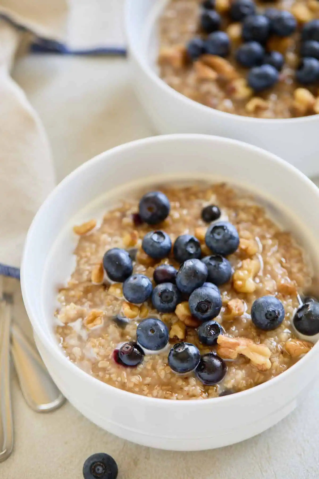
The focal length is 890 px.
The scene depth at the blueberry @ (191, 276) is thirty-seven centimetres.
From the viewpoint of this photo, the chopped walnut @ (245, 349) is thirty-six centimetres away.
The nearer to the camera, of the point at (83, 296) and the point at (307, 91), is the point at (83, 296).
Along the camera's viewing axis, the point at (151, 369) is thirty-six centimetres out.
Measured point to point, the blueberry @ (191, 276) and the point at (318, 85) are fifteen centimetres apart.
From the look of it, the point at (318, 85) is forty-six centimetres from the camera.
